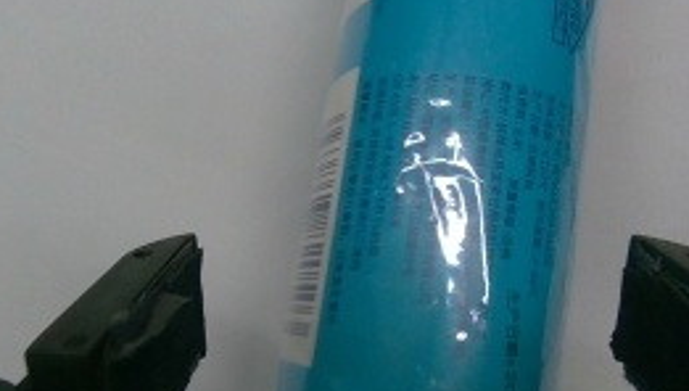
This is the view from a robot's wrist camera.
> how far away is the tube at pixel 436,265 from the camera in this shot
10 cm
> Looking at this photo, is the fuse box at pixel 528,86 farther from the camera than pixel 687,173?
The camera can't see the fuse box from here.
